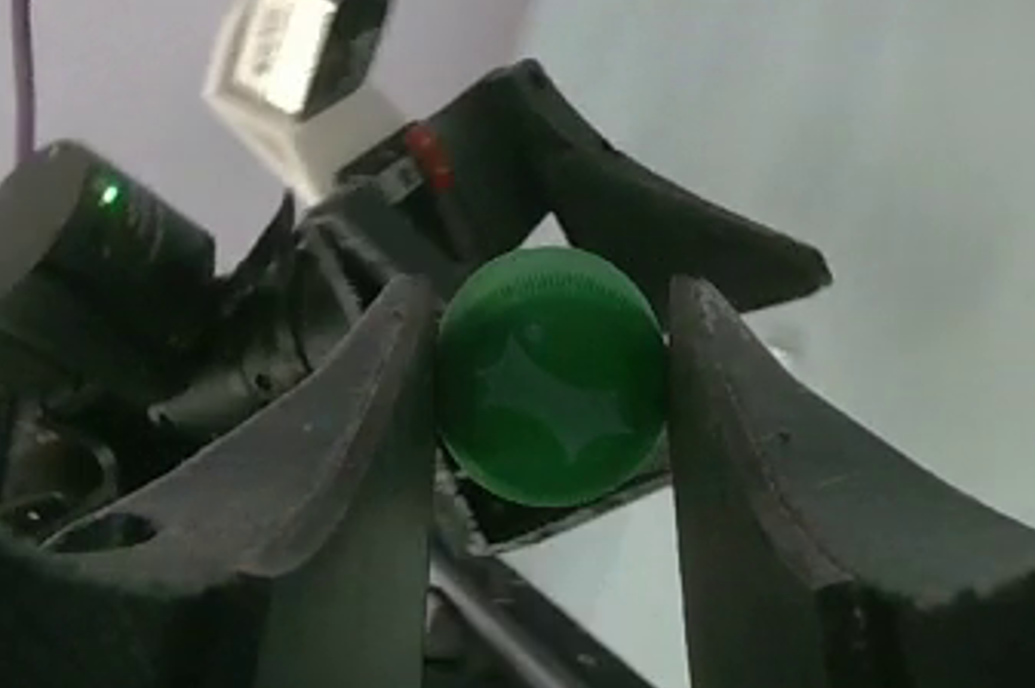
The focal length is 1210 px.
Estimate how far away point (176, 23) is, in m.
0.835
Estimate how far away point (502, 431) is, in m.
0.145
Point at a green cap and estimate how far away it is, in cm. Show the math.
Position in the image: (548, 339)
Edges: (551, 250), (551, 505)
Span in pixels = 505 - 250 = 255 px
Actual span ≈ 3.1 cm
Depth = focal length · actual span / span in pixels = 1210 · 3.1 / 255 = 14.7 cm
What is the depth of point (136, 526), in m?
0.077
